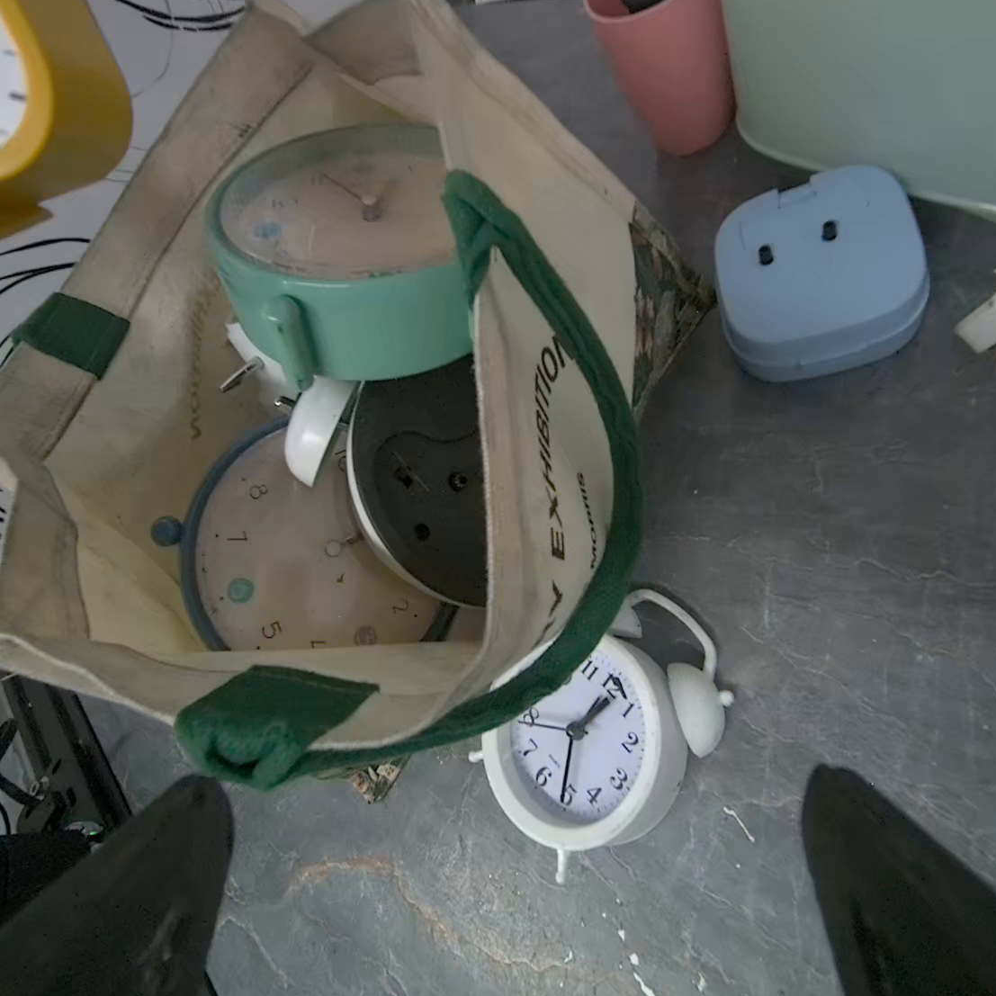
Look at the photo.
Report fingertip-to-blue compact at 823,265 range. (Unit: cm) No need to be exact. 28 cm
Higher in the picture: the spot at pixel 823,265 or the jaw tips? the spot at pixel 823,265
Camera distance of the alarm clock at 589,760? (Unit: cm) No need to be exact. 27 cm
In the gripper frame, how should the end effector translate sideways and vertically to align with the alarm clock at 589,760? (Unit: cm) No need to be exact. right 3 cm, then down 14 cm
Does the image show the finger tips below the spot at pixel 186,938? no
